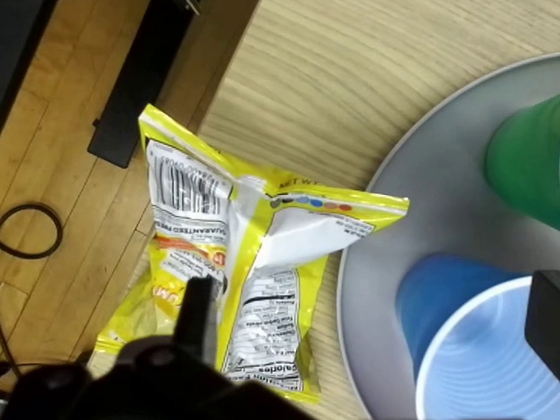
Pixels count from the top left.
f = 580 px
Which is closest to the camera between the point at (x=386, y=342) and the point at (x=23, y=319)?
[A] the point at (x=386, y=342)
[B] the point at (x=23, y=319)
[A]
distance from camera to the point at (x=44, y=332)?
[A] 1104 mm
[B] 1548 mm
[A]
From this vantage point, how far off is the point at (x=397, y=59)?
[A] 155 mm
[B] 324 mm
[B]
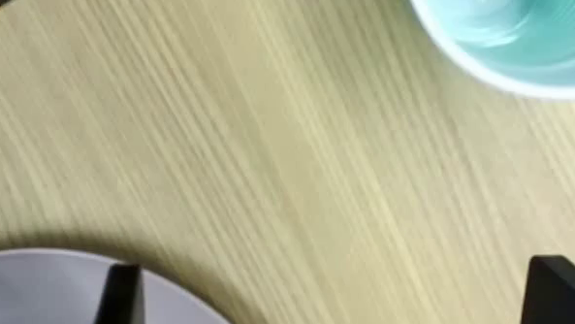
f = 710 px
distance from camera to the point at (x=214, y=10)?
[A] 327 mm
[B] 3095 mm
[C] 1463 mm
[D] 692 mm
[A]
From this vantage point, how far off is the point at (x=101, y=173)?
[A] 339 mm
[B] 148 mm
[C] 224 mm
[A]
